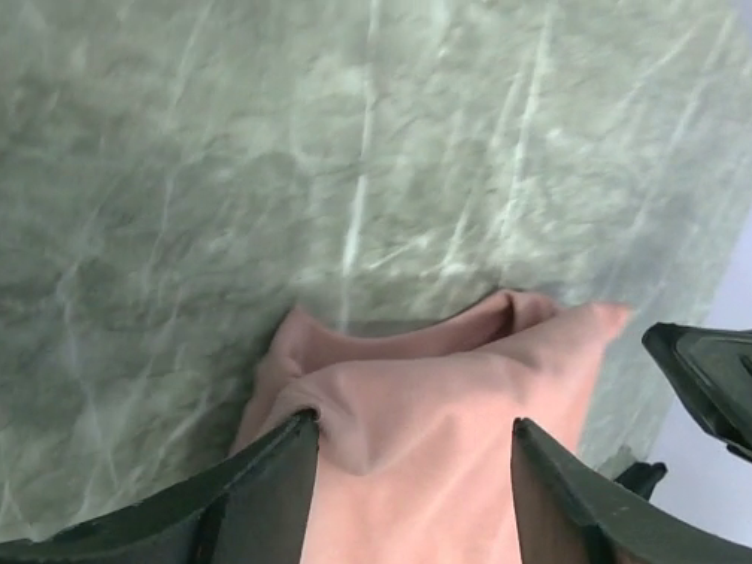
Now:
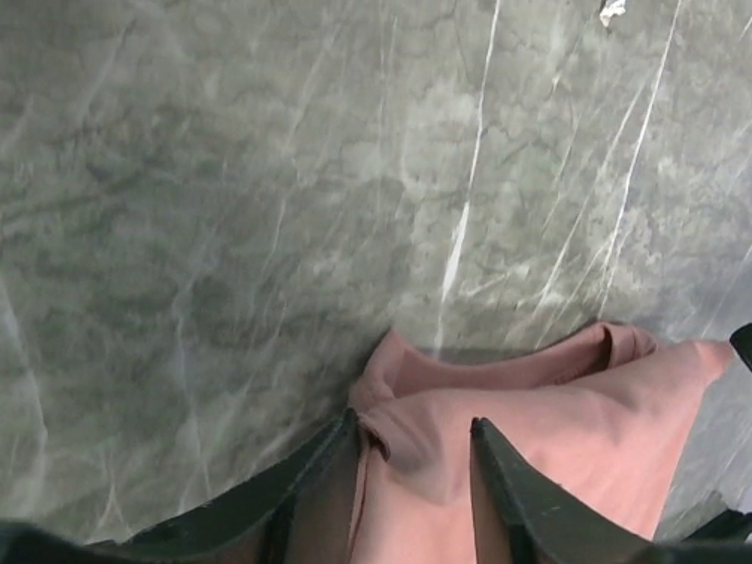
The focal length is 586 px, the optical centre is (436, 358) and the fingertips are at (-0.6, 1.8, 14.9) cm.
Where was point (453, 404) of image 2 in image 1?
[363, 376]
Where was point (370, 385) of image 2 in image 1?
[277, 362]
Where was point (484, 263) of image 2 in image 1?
[384, 236]
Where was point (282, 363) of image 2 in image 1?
[183, 345]
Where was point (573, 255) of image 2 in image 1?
[472, 226]
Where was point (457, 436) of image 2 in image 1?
[369, 406]
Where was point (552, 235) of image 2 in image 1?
[449, 206]
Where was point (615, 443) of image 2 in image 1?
[521, 403]
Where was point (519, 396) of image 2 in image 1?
[428, 364]
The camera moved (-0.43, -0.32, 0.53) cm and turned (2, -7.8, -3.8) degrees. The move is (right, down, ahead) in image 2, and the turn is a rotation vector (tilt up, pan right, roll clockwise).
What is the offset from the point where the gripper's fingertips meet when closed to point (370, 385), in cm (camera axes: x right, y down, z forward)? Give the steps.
Same point in image 1: (277, 362)
Lens distortion: small
Corrected for the turn = (277, 362) rotated by (-2, 7.8, 3.8) degrees = (359, 374)
Shift in x = 359 − 370 = -11 px
Pixels from centre = 359 − 436 = -77 px
Depth = (focal length × move right − pixels from centre × move ahead) ÷ shift = (586 × (-0.43) − (-77) × 0.53) ÷ (-11) = (-251.98 − (-40.81)) ÷ (-11) = -211.17 ÷ (-11) = 19.2 cm
Right of the camera = (x − centre x) × depth ÷ focal length = (370 − 436) × 19.2 ÷ 586 = -2.2 cm
Down from the camera = (y − centre y) × depth ÷ focal length = (385 − 358) × 19.2 ÷ 586 = 0.9 cm
From the fingertips = (right, down, depth) − fingertips = (-2.2, 0.9, 19.2) − (-0.6, 1.8, 14.9) = (-1.6, -0.9, 4.3) cm
Would the fingertips close on that exact spot? no
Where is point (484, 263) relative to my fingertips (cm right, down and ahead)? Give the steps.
Same point in image 1: (384, 236)
Lens distortion: small
Corrected for the turn = (384, 236) rotated by (-2, 7.8, 3.8) degrees = (471, 257)
Shift in x = 471 − 484 = -13 px
Pixels from centre = 471 − 436 = 35 px
Depth = (focal length × move right − pixels from centre × move ahead) ÷ shift = (586 × (-0.43) − 35 × 0.53) ÷ (-13) = (-251.98 − 18.55) ÷ (-13) = -270.53 ÷ (-13) = 20.8 cm
Right of the camera = (x − centre x) × depth ÷ focal length = (484 − 436) × 20.8 ÷ 586 = 1.7 cm
Down from the camera = (y − centre y) × depth ÷ focal length = (263 − 358) × 20.8 ÷ 586 = -3.4 cm
From the fingertips = (right, down, depth) − fingertips = (1.7, -3.4, 20.8) − (-0.6, 1.8, 14.9) = (2.3, -5.2, 5.9) cm
Would the fingertips close on that exact spot? no
